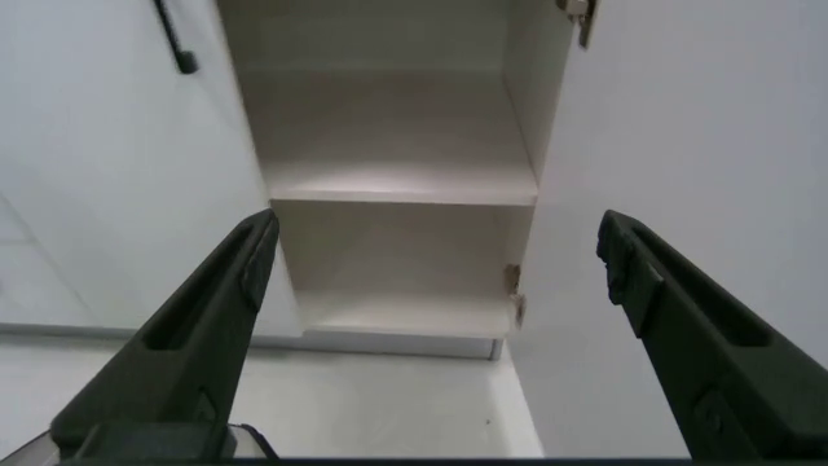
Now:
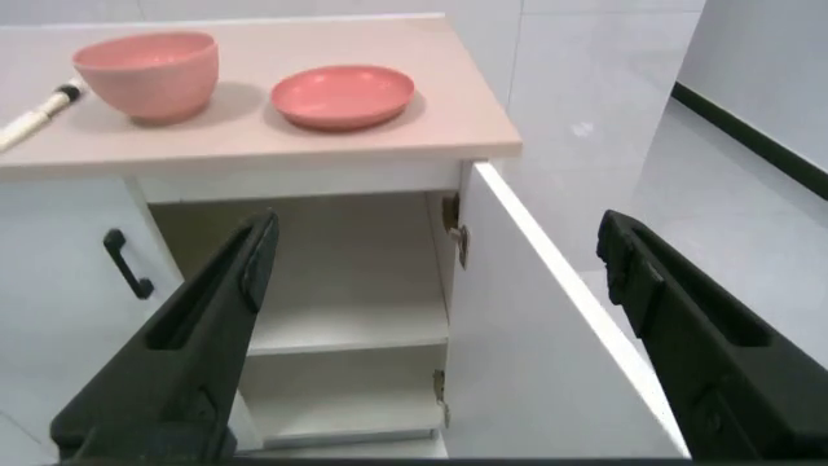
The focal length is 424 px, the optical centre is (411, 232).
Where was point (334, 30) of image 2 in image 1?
out of view
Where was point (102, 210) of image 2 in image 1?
out of view
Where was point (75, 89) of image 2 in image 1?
out of view
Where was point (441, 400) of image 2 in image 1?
[514, 294]
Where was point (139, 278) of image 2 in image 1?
[182, 47]
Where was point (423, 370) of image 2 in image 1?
[488, 277]
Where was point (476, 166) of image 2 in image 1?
out of view
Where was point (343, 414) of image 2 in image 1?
[394, 313]
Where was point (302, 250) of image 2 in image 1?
[363, 116]
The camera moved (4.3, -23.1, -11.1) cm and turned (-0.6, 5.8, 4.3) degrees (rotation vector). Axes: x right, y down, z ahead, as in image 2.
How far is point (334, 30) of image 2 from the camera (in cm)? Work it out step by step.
Same point in image 1: out of view, so can't triangulate
Depth ≈ 79.2 cm
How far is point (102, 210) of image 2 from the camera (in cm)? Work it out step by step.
Same point in image 1: out of view, so can't triangulate
Depth ≈ 45.0 cm
